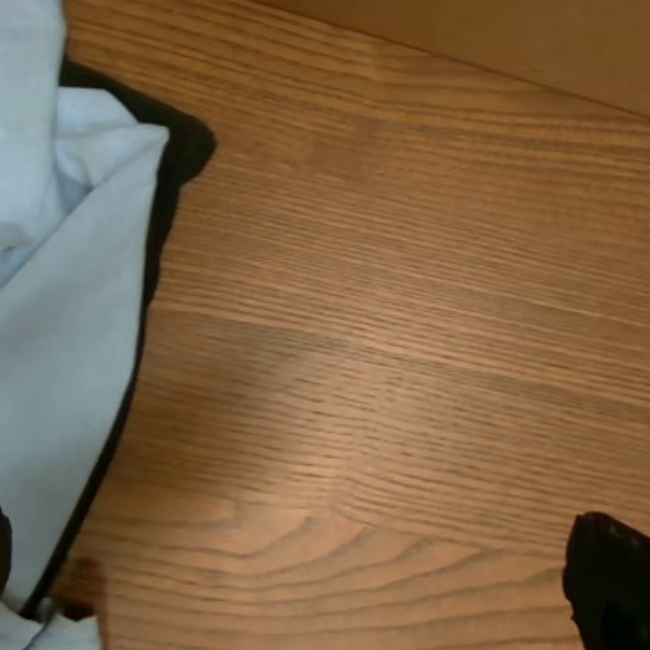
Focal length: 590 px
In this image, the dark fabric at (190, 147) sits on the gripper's left.
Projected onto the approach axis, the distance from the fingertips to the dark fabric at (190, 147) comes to 22.7 cm.
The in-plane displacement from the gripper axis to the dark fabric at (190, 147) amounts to 4.9 cm to the left and 2.4 cm up.
